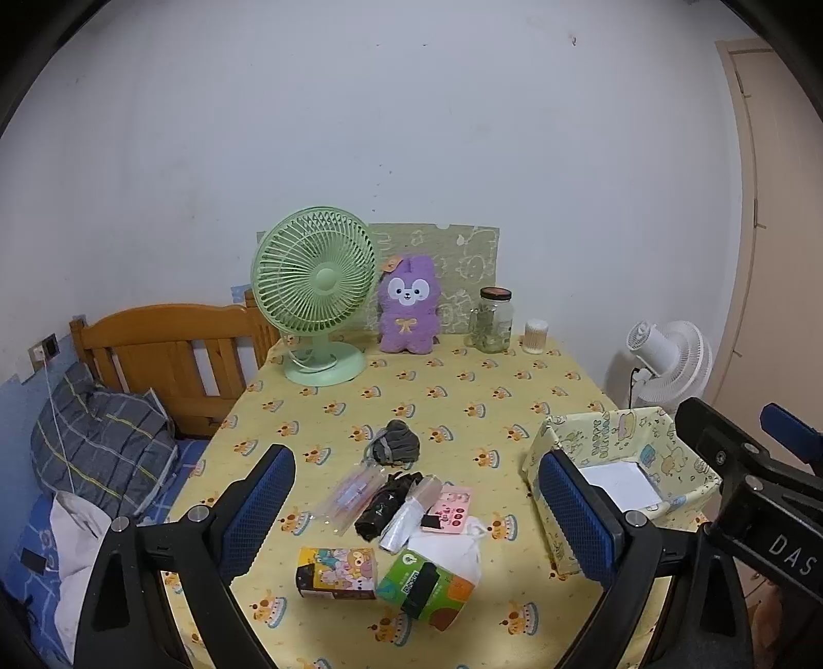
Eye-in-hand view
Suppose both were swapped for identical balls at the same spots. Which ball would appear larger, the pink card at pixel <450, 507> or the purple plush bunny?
the pink card
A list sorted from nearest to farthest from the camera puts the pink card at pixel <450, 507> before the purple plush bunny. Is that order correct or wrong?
correct
